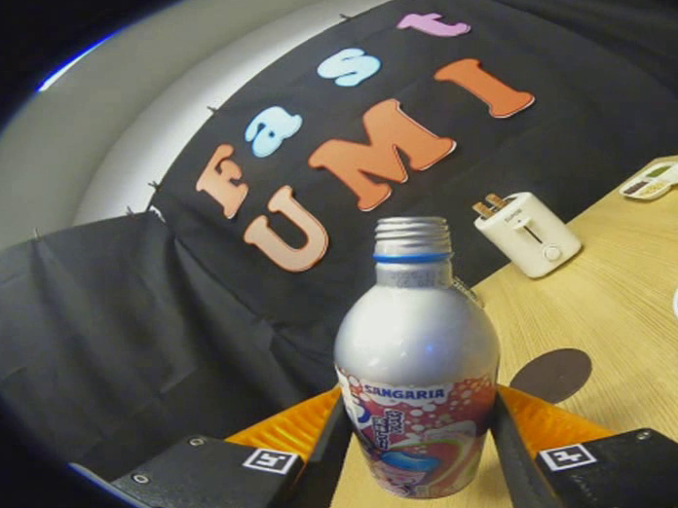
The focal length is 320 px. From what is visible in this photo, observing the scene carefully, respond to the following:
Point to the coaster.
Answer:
[552,377]

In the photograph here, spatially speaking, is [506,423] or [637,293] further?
[637,293]

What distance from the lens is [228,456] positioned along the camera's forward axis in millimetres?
70

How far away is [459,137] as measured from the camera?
610 millimetres

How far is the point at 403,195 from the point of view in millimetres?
701

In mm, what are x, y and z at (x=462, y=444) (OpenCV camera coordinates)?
(42, 82, 93)

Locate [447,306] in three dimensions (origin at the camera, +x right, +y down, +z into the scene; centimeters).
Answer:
(3.5, 1.9, 9.8)

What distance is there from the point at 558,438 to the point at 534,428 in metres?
0.011

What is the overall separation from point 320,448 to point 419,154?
0.683 m

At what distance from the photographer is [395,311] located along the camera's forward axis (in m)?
0.099

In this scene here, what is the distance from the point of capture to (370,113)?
68.1cm

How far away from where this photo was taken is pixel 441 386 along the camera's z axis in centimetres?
8.8

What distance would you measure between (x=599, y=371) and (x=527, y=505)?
179 millimetres

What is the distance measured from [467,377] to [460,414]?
0.017 meters

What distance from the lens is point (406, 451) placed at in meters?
0.094

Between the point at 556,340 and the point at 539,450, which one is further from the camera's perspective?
the point at 556,340

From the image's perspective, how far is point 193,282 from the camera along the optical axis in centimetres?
101.8

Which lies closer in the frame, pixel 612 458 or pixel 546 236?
pixel 612 458
